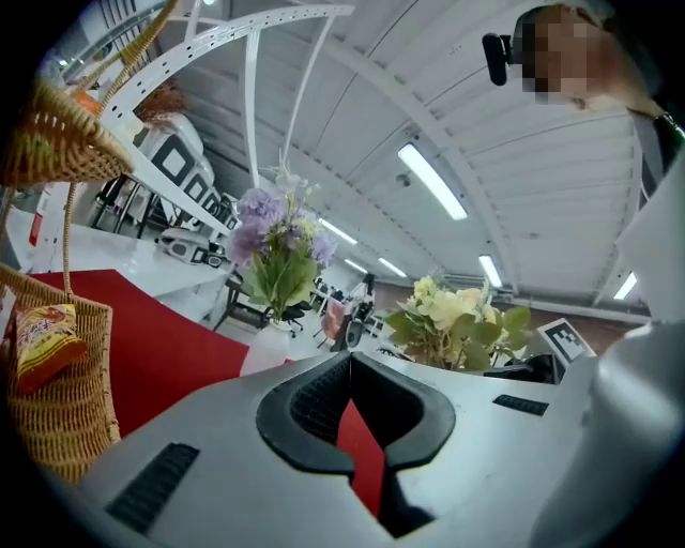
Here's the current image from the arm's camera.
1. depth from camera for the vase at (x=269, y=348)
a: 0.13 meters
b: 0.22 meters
b: 0.22 meters
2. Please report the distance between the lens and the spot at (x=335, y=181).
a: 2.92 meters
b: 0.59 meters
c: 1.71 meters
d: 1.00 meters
a: 2.92 meters
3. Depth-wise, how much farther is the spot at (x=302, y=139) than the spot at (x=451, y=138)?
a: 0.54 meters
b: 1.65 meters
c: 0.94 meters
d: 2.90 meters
c: 0.94 meters
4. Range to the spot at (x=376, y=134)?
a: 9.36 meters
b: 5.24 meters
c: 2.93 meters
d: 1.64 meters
d: 1.64 meters
